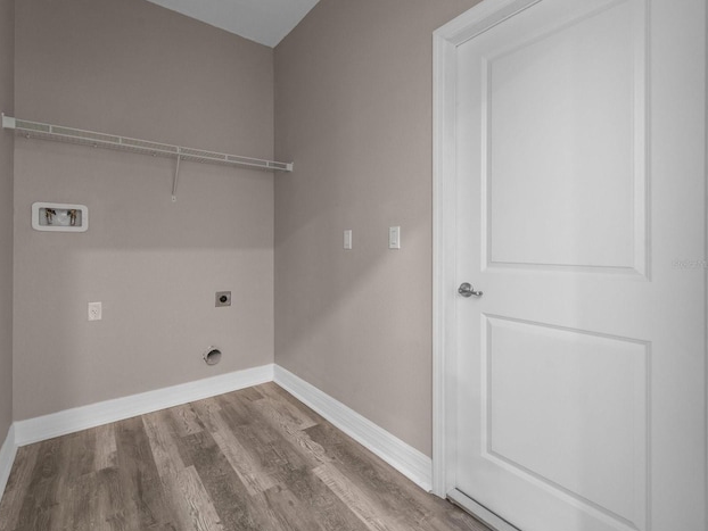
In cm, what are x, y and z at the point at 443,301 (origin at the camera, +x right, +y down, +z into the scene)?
(38, 15, 158)

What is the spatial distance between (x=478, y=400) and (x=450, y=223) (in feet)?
2.41

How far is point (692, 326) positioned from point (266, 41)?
300 cm

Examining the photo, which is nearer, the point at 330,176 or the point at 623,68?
the point at 623,68

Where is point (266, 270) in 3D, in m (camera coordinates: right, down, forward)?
(-0.67, 0.03, 2.86)

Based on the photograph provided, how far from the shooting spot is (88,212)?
2.14m

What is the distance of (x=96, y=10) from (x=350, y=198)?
1870 millimetres

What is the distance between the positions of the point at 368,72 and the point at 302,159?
786 millimetres

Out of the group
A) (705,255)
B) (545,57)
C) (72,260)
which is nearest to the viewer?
(705,255)

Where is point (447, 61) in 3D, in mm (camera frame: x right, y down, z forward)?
(387, -842, 1533)

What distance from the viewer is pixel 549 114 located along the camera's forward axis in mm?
1266

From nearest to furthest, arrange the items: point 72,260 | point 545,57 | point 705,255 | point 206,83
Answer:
point 705,255 < point 545,57 < point 72,260 < point 206,83

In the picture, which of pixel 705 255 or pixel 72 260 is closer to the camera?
pixel 705 255

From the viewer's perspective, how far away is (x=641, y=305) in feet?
3.53

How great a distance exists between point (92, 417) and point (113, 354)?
37 centimetres

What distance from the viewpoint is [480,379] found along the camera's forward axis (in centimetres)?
150

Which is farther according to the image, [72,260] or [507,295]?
[72,260]

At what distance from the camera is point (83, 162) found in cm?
212

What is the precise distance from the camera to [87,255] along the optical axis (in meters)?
2.15

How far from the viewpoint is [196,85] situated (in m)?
2.52

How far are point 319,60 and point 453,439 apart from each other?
225cm

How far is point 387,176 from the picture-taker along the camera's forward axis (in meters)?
1.82

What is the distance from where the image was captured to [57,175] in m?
2.05
